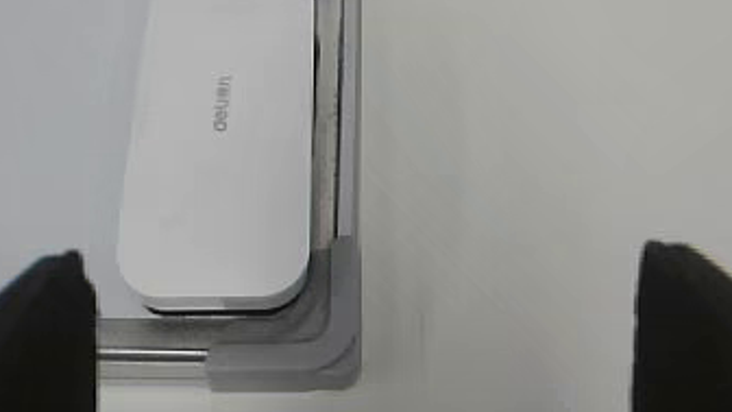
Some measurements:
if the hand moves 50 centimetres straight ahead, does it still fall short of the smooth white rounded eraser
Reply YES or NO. NO.
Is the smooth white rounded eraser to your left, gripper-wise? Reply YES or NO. YES.
